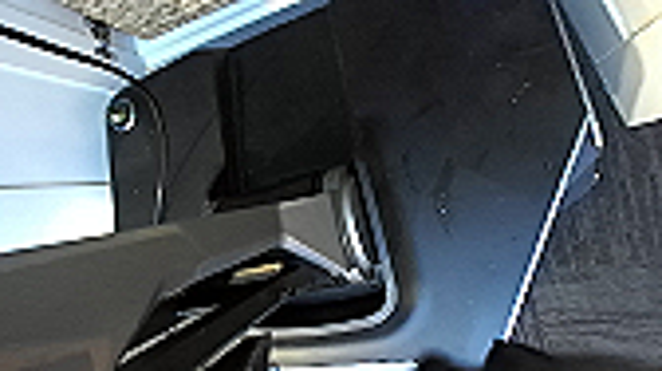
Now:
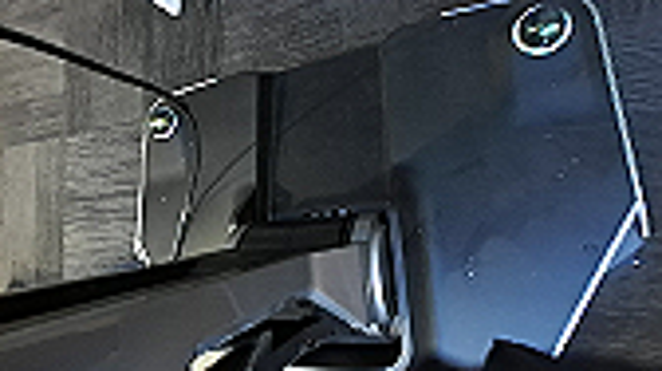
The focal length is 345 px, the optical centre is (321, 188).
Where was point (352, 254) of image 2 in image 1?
[324, 202]
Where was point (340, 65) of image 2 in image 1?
[292, 29]
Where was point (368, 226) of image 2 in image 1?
[337, 177]
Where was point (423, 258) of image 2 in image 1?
[396, 203]
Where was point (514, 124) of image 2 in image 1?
[465, 58]
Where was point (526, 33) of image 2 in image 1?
out of view
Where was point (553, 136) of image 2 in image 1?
[504, 64]
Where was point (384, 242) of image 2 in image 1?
[355, 192]
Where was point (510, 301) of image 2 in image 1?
[482, 229]
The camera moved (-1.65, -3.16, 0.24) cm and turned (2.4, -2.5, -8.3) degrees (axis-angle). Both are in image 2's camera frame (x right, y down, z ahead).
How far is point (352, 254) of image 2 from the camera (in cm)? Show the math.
Same point in image 1: (324, 202)
Lens distortion: small
With the camera's turn undone = (324, 202) rotated by (-2.4, 2.5, 8.3) degrees = (336, 218)
Parallax in y = 218 - 254 = -36 px
Pixels from centre = 218 - 188 = 30 px
Depth = (focal length * move down - pixels from centre * move ahead) / parallax = (345 * (-3.16) - 30 * 0.24) / (-36) = (-1090.2 - 7.2) / (-36) = -1097.4 / (-36) = 30.5 cm
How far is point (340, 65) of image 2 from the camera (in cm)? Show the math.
Same point in image 1: (292, 29)
Lens distortion: small
With the camera's turn undone = (292, 29) rotated by (-2.4, 2.5, 8.3) degrees = (329, 45)
Parallax in y = 45 - 65 = -20 px
Pixels from centre = 45 - 188 = -143 px
Depth = (focal length * move down - pixels from centre * move ahead) / parallax = (345 * (-3.16) - (-143) * 0.24) / (-20) = (-1090.2 - (-34.32)) / (-20) = -1055.88 / (-20) = 52.8 cm
